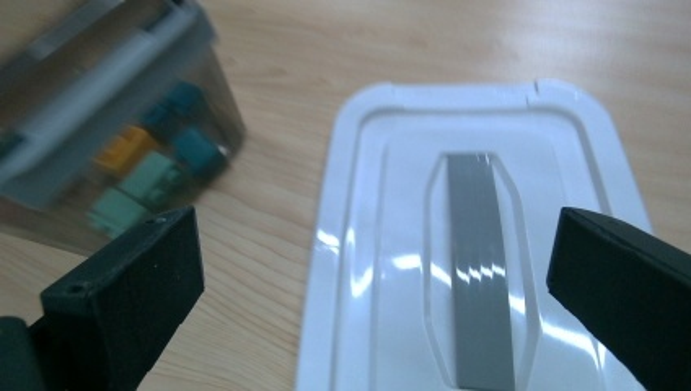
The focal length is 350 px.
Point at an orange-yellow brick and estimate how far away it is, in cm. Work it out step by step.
Location: (132, 150)
Edges: (105, 170), (146, 132)
Size in pixels = √((146 - 105)² + (170 - 132)²) = 56 px
Actual size ≈ 2.5 cm
Depth = focal length × actual size / size in pixels = 350 × 2.5 / 56 = 15.6 cm
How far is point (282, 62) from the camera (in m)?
0.285
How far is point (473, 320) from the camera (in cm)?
17.3
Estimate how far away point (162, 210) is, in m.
0.208
